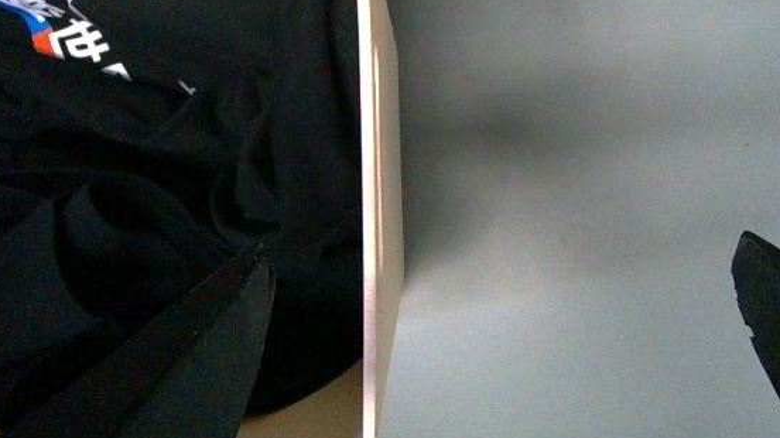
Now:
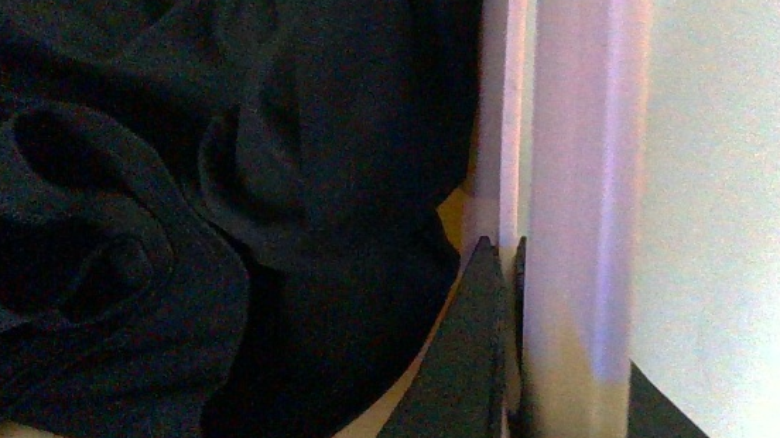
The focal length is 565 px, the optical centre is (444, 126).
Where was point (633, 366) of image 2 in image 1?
on the gripper
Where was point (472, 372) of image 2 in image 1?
on the gripper
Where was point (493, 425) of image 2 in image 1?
on the gripper
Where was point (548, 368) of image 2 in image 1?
on the gripper
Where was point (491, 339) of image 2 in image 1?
on the gripper
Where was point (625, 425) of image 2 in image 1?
on the gripper
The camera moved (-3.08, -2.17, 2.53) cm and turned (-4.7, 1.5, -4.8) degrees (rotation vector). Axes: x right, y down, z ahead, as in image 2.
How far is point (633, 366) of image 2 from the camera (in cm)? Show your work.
Match in image 1: it moves with the camera, so can't triangulate
Depth by eye: about 6.7 cm
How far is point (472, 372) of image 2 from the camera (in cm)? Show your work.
Match in image 1: it moves with the camera, so can't triangulate
Depth by eye: about 6.6 cm
